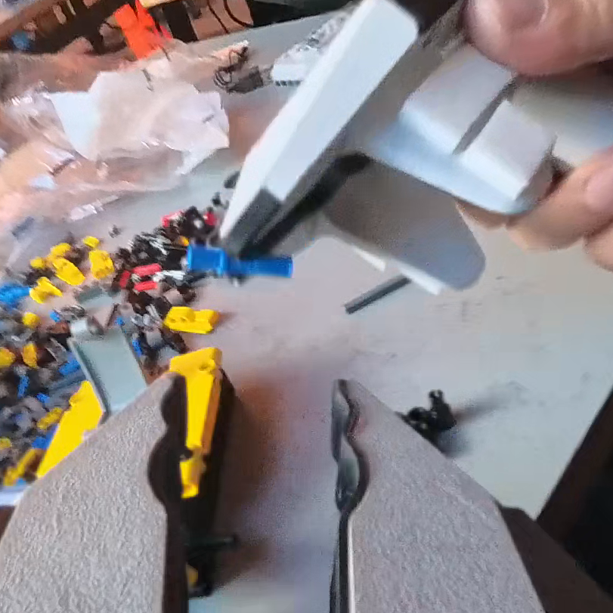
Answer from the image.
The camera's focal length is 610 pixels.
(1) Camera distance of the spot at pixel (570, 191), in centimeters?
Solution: roughly 19.1 cm
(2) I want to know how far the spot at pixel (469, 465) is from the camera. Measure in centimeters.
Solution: roughly 20.5 cm
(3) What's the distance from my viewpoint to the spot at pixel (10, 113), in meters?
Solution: roughly 0.521 m
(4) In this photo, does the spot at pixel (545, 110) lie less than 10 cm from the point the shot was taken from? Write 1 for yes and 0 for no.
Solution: 0
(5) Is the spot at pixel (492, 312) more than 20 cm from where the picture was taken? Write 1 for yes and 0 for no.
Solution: 1
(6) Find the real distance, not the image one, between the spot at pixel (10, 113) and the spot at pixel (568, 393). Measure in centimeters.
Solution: roughly 48.3 cm
